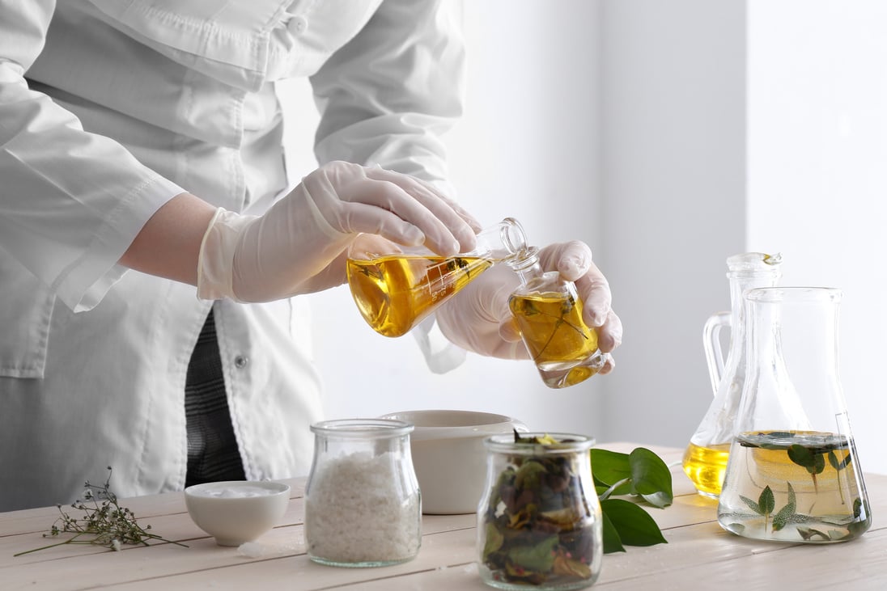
Does the dried baby's breath sprig at pixel (99, 521) fit in 2.4 centimetres of space side to side? True or false? Answer: false
How broad is the glass jar of sea salt? I need it in centimeters. Answer: approx. 6 centimetres
Estimate the camera's range to the glass jar of sea salt. I need it in centimeters. Answer: approx. 80 centimetres
